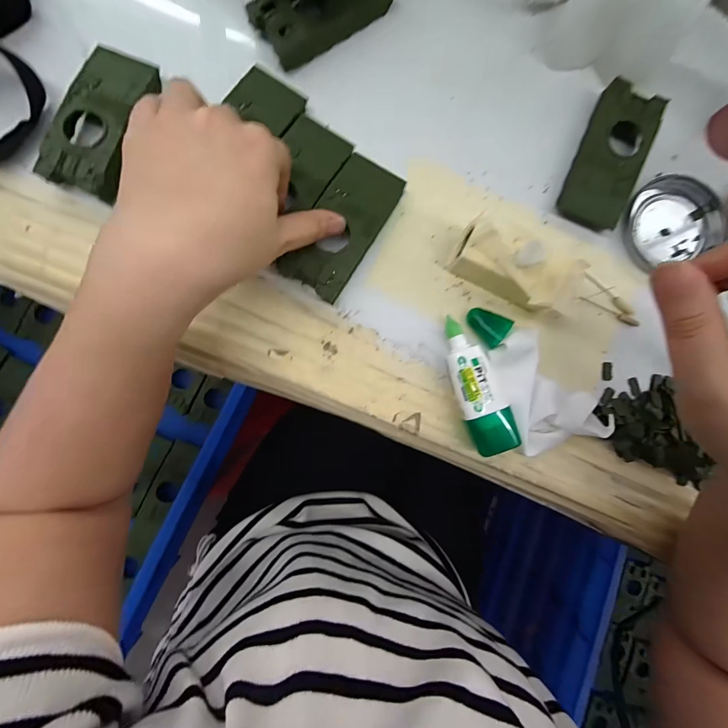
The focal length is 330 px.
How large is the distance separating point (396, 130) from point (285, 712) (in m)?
0.361

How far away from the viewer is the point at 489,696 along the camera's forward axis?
193 millimetres

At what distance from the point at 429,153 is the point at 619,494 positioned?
0.981ft

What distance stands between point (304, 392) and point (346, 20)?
28.2 cm

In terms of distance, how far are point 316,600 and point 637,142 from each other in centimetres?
39.0

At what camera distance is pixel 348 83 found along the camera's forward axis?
25.9 centimetres

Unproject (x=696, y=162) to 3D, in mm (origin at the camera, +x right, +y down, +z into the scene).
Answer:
(315, -190, 316)

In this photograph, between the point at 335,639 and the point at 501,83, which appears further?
the point at 501,83

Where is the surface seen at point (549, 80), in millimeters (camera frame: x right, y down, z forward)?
(147, -225, 265)

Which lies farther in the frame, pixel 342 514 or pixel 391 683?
pixel 342 514

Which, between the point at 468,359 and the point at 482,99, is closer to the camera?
the point at 468,359

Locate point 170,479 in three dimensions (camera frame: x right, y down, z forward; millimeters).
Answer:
(-250, 150, 434)

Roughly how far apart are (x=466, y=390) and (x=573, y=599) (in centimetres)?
58.2

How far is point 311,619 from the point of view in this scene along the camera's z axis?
0.630ft

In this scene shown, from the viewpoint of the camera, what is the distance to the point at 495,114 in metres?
0.263

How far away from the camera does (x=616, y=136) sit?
249 millimetres

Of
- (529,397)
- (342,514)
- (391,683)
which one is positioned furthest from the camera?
(342,514)

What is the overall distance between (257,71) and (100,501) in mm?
315

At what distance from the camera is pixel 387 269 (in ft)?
0.837

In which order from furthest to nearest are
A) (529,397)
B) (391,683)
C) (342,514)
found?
(342,514), (529,397), (391,683)

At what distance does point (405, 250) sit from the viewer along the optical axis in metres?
0.257

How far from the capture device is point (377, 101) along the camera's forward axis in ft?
0.861

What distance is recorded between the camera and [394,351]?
25.2 centimetres
